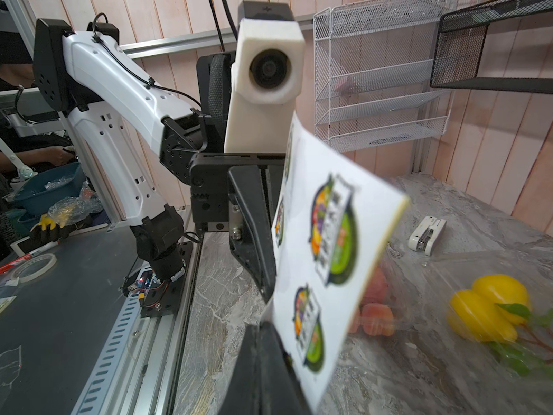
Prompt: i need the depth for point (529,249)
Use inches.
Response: Looks like 18.5 in.

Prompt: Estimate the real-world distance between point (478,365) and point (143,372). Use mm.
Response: 456 mm or so.

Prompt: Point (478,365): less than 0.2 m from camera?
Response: nope

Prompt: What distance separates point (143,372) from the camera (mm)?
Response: 339 mm from the camera.

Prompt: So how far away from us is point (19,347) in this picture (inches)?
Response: Depth: 15.2 in.

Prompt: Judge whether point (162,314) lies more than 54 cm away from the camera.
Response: nope

